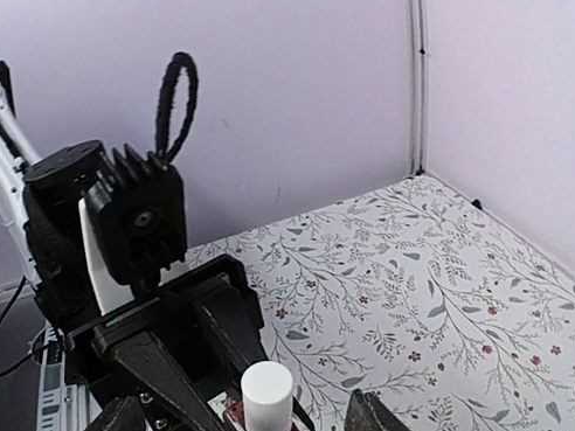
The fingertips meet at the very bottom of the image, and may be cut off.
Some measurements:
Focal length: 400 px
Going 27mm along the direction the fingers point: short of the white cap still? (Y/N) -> N
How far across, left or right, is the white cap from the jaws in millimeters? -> right: 8
